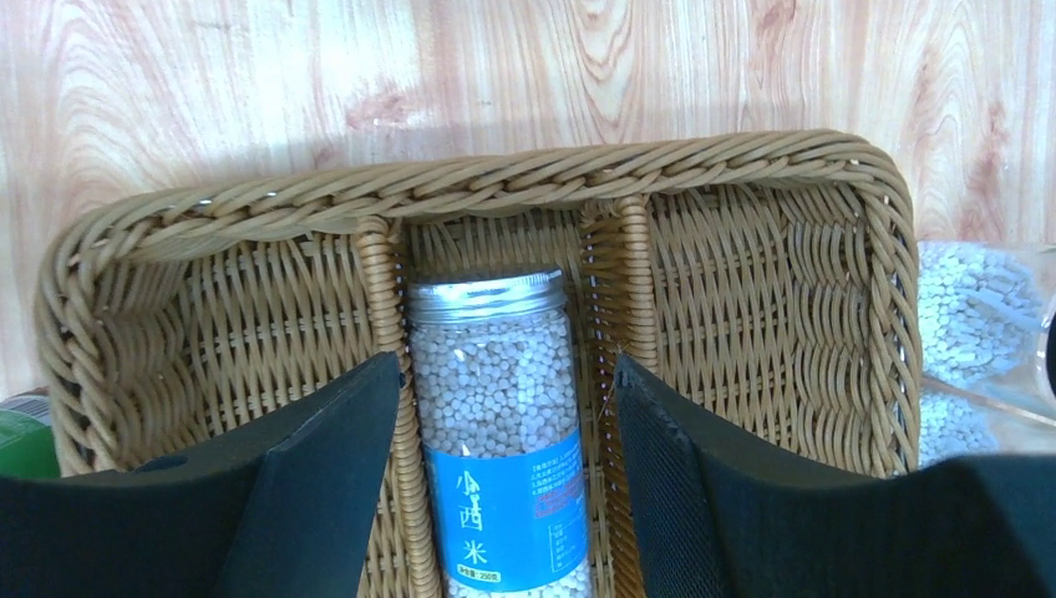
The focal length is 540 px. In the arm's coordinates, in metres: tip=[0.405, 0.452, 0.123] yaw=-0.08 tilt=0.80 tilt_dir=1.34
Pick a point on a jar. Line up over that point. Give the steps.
Jar: at (490, 323)
Where the gripper would land: (492, 348)
Error right in the picture: about -0.001 m
Error up in the picture: about 0.009 m
Picture right, in the arm's axes = (cos(yaw), sin(yaw)) = (cos(-0.08), sin(-0.08)) = (0.997, -0.080)
Picture up, in the arm's axes = (-sin(yaw), cos(yaw)) = (0.080, 0.997)
Move = error right * picture right + error up * picture up = -0.001 * (0.997, -0.080) + 0.009 * (0.080, 0.997) = (0.000, 0.009) m
Target = tip + move = (0.405, 0.452) + (0.000, 0.009) = (0.405, 0.461) m
Length of the move = sqrt(0.000^2 + 0.009^2) = 0.009 m
Lined up before the move (within 0.02 m)? 0.009 < 0.02, so yes
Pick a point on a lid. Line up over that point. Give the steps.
Lid: at (463, 298)
Where the gripper would land: (492, 348)
Error right in the picture: about -0.009 m
Error up in the picture: about 0.017 m
Picture right, in the arm's axes = (cos(yaw), sin(yaw)) = (cos(-0.08), sin(-0.08)) = (0.997, -0.080)
Picture up, in the arm's axes = (-sin(yaw), cos(yaw)) = (0.080, 0.997)
Move = error right * picture right + error up * picture up = -0.009 * (0.997, -0.080) + 0.017 * (0.080, 0.997) = (-0.008, 0.018) m
Target = tip + move = (0.405, 0.452) + (-0.008, 0.018) = (0.397, 0.470) m
Length of the move = sqrt((-0.008)^2 + 0.018^2) = 0.01970 m
Lined up before the move (within 0.02 m)? 0.01970 < 0.02, so yes
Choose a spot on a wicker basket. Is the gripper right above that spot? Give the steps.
Wicker basket: at (731, 246)
Where the gripper would land: (492, 348)
Error right in the picture: about 0.114 m
Error up in the picture: about 0.035 m
Picture right, in the arm's axes = (cos(yaw), sin(yaw)) = (cos(-0.08), sin(-0.08)) = (0.997, -0.080)
Picture up, in the arm's axes = (-sin(yaw), cos(yaw)) = (0.080, 0.997)
Move = error right * picture right + error up * picture up = 0.114 * (0.997, -0.080) + 0.035 * (0.080, 0.997) = (0.116, 0.026) m
Target = tip + move = (0.405, 0.452) + (0.116, 0.026) = (0.521, 0.478) m
Length of the move = sqrt(0.116^2 + 0.026^2) = 0.119 m
Lined up (within 0.02 m)? 0.119 >= 0.02, so no
